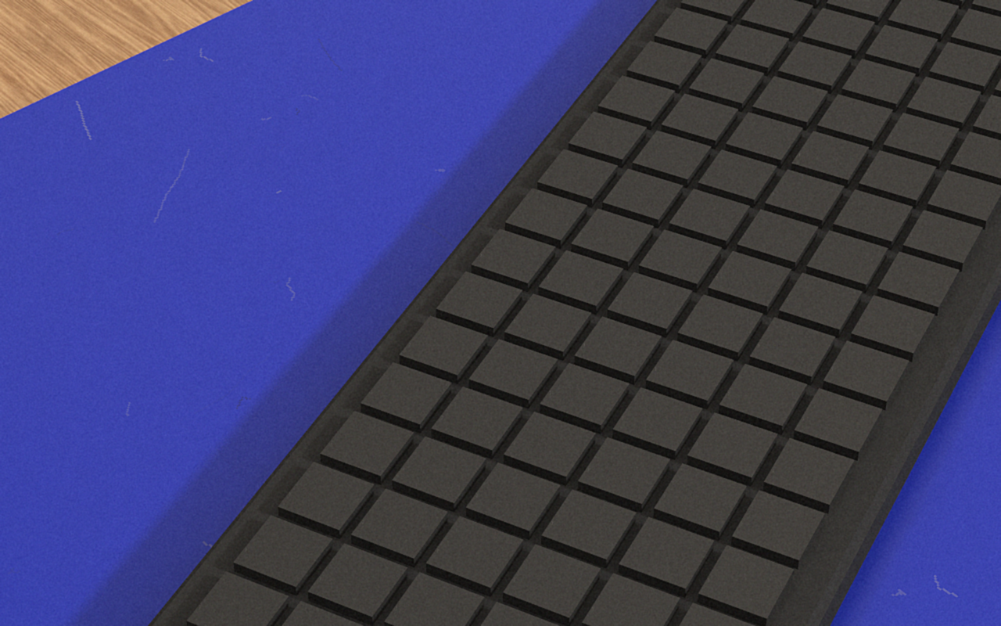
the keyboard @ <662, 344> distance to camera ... 56.8cm
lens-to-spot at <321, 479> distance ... 52.9cm
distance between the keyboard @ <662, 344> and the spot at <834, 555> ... 7.8cm
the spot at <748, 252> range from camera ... 59.2cm
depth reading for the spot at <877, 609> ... 52.2cm
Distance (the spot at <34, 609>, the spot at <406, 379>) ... 10.2cm
